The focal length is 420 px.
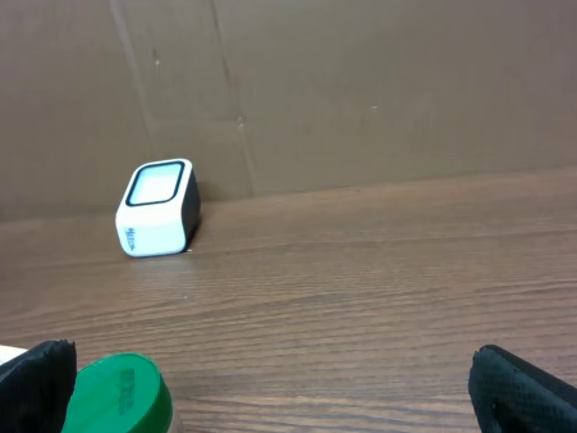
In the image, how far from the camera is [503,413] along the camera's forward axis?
0.084 m

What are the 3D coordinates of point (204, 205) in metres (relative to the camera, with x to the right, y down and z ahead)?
(-0.135, -0.017, 0.656)

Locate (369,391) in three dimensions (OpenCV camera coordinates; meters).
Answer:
(0.058, 0.126, 0.301)

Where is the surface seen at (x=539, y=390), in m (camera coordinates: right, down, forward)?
(0.043, 0.030, 0.073)

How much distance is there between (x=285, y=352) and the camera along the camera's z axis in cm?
34.7

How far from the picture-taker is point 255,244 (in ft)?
1.700

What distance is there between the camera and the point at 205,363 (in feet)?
1.149

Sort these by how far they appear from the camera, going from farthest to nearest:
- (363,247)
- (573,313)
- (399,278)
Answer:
1. (363,247)
2. (399,278)
3. (573,313)

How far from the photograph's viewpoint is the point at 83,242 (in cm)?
60.5

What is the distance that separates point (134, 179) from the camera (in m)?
0.559

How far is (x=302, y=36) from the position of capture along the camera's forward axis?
0.536 meters

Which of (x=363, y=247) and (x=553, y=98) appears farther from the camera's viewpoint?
(x=553, y=98)

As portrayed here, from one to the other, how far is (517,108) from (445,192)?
0.138 m

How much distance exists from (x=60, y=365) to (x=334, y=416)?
0.238m

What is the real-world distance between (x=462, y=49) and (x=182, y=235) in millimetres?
417

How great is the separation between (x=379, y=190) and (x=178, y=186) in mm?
279

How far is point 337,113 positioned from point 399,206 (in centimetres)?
15.4

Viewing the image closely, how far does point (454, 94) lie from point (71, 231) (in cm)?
60.4

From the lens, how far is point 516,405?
7.9cm

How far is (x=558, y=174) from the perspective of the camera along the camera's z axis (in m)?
0.550

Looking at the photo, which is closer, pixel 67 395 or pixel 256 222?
pixel 67 395

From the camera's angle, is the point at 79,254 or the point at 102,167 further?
the point at 102,167

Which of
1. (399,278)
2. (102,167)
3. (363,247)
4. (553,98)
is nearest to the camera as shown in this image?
(399,278)
